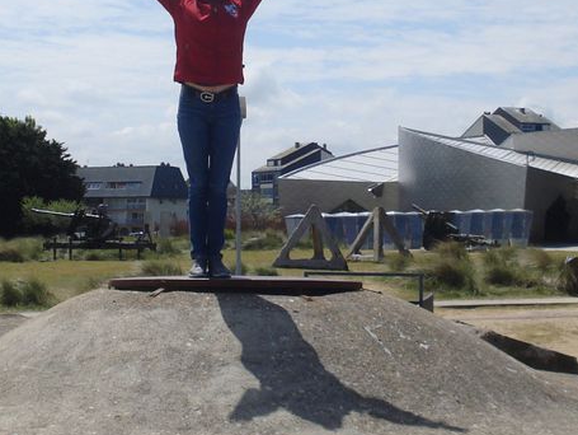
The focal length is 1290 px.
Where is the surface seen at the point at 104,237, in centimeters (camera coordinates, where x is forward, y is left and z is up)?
(4481, 642, -68)

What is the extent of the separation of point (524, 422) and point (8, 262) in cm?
3593

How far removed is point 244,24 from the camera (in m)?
7.81

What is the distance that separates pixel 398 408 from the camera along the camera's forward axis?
6464 millimetres

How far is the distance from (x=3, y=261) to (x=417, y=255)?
13.5m

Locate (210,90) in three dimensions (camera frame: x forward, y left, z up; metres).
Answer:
(7.83, 0.48, 0.77)

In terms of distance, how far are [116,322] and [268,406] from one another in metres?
1.20

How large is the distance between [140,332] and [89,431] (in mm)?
922

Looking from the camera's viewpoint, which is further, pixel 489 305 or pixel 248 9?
pixel 489 305

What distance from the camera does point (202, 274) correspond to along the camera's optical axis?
8210 millimetres

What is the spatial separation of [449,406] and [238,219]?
3231mm

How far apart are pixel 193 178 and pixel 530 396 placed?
2481mm

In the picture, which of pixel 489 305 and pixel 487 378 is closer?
pixel 487 378

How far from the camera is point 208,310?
23.2 ft

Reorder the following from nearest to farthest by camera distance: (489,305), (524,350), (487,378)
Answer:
(487,378) < (524,350) < (489,305)

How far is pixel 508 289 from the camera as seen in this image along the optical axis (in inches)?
1068

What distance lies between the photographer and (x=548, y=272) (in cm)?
2931

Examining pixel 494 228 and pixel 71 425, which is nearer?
pixel 71 425

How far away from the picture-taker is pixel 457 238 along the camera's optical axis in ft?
160

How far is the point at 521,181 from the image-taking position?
6447 cm

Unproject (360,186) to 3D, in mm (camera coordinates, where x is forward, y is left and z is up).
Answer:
(77448, -4270, 1882)

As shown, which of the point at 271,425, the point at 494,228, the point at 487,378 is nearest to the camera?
the point at 271,425

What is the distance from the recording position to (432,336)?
7390 mm
